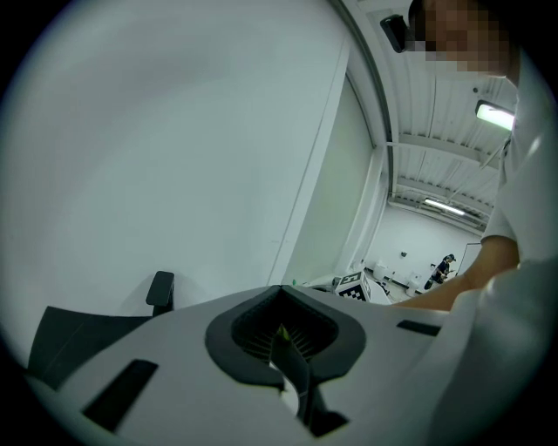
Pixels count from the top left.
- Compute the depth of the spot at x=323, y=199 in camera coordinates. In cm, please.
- Approx. 99.9 cm
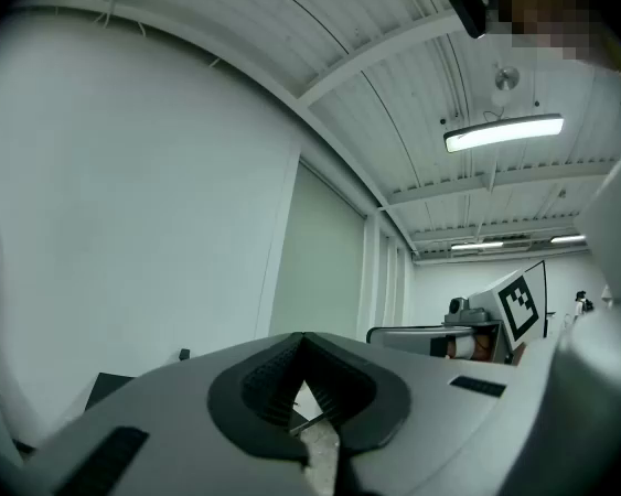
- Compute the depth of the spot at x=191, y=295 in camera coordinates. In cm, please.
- Approx. 68.3 cm
